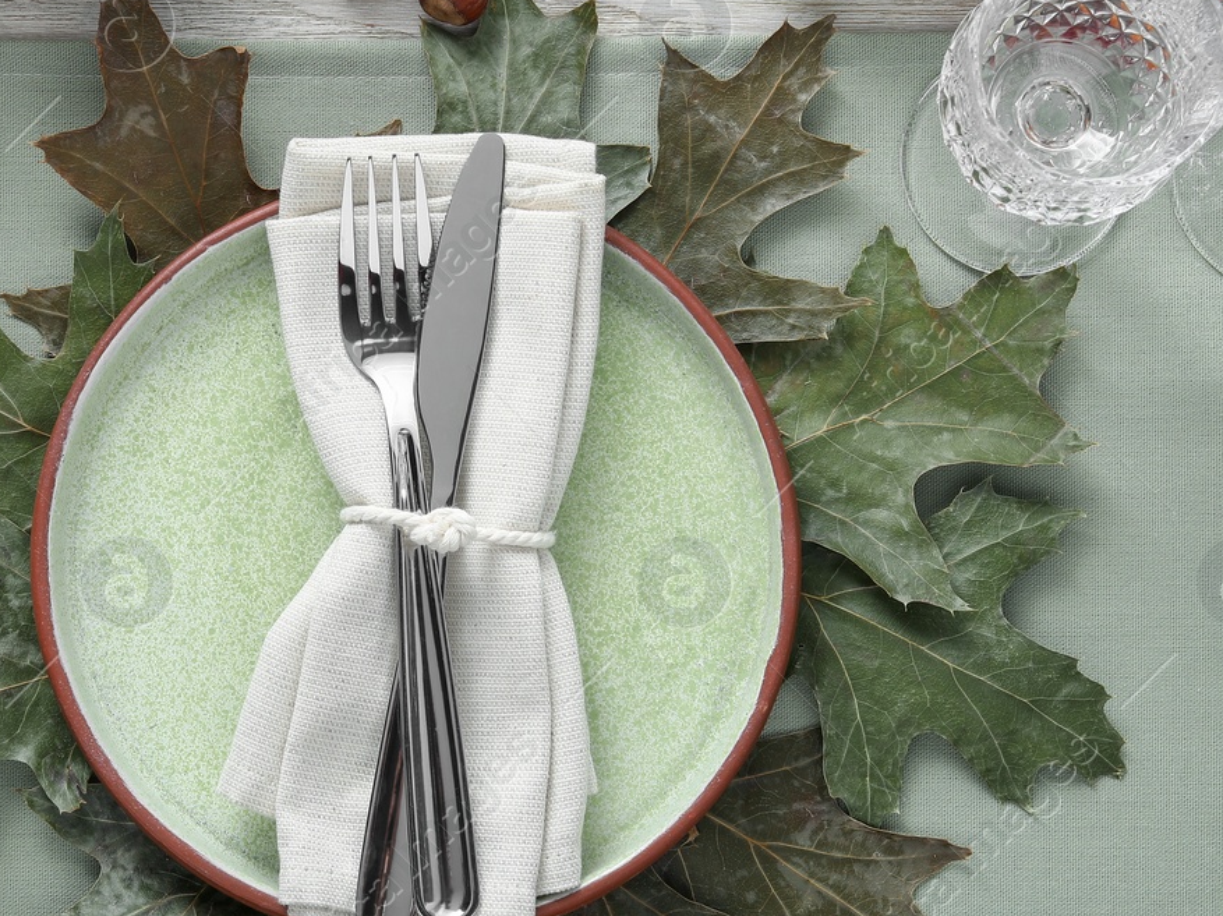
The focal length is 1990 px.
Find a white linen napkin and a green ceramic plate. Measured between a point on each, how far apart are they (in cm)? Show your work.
White linen napkin: at (484, 583), depth ≈ 52.4 cm
Green ceramic plate: at (261, 516), depth ≈ 55.7 cm
Gap in the image plane ≈ 6.3 cm
Depth gap = 55.7 − 52.4 = 3.3 cm
Straight-line distance = √(gap in the image plane² + depth gap²) = √(6.3² + 3.3²) = 7.1 cm
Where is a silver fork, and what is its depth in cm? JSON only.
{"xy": [392, 378], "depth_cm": 53.1}
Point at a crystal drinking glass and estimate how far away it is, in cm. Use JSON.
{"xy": [1068, 96], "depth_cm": 58.4}
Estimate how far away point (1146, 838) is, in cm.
59.0
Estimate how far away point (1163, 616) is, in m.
0.594
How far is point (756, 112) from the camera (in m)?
0.585
